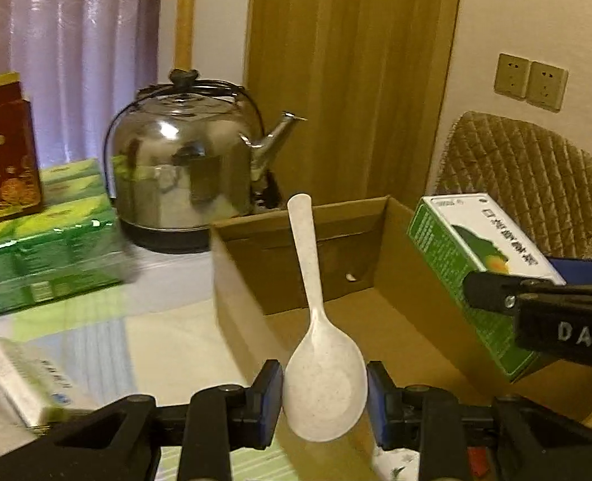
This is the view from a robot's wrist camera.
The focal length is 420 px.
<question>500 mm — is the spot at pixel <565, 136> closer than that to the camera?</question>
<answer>No.</answer>
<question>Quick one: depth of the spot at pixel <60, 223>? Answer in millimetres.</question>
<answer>Close to 445 mm.</answer>
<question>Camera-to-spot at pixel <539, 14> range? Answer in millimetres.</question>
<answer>Close to 667 mm.</answer>
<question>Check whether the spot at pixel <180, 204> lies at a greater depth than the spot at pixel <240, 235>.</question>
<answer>Yes.</answer>
